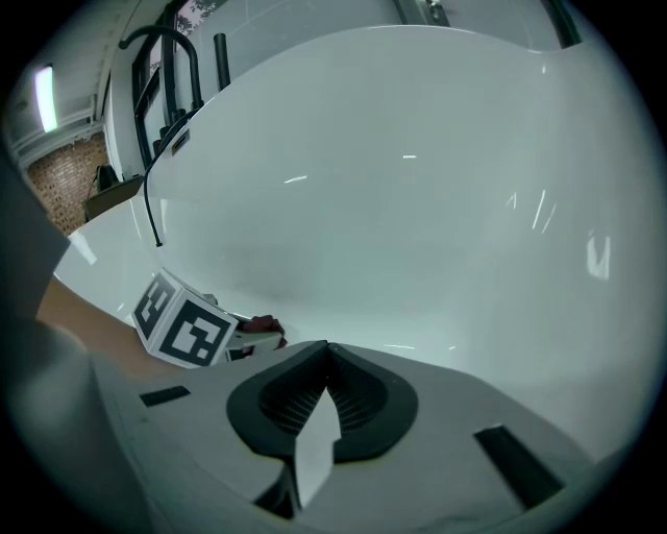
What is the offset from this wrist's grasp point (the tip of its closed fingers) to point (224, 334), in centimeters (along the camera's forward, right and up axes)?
(2.9, -10.4, -1.7)

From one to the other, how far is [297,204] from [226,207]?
0.15 meters

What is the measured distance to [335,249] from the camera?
201 millimetres

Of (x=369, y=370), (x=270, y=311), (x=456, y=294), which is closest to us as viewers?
(x=369, y=370)

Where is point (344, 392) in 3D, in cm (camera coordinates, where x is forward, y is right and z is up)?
(8.1, 0.7, -7.7)

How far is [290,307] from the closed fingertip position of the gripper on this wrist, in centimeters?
17.3

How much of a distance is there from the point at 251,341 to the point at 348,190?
0.24m

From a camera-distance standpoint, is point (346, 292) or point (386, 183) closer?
point (386, 183)

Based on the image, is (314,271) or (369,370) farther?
(314,271)

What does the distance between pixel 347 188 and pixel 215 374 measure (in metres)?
0.19

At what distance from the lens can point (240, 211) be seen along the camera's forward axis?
0.23 m

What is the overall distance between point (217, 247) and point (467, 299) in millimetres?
434

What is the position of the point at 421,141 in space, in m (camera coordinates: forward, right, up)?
(0.123, 0.091, 0.128)

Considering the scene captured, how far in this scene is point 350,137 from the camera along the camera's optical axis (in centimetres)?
14.4

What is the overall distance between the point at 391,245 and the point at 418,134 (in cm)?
12.6

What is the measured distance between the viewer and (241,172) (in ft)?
0.66

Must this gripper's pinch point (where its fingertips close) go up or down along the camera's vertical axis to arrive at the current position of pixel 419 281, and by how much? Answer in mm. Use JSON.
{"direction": "up", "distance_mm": 35}

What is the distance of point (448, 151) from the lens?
117 millimetres

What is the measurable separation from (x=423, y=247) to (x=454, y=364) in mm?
203

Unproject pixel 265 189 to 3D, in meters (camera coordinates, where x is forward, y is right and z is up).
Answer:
(0.200, -0.096, 0.110)

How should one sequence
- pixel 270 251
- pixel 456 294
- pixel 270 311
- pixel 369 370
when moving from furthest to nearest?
pixel 270 311 > pixel 270 251 > pixel 456 294 > pixel 369 370

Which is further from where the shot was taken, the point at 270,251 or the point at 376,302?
the point at 270,251

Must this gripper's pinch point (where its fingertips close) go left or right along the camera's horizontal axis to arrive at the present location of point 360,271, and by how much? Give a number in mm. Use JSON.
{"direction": "right", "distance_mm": 42}

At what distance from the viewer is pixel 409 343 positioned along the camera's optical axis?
212 millimetres

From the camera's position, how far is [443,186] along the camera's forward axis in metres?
0.13

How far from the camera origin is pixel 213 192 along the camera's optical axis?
0.771 ft

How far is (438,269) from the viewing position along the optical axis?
6.48 inches
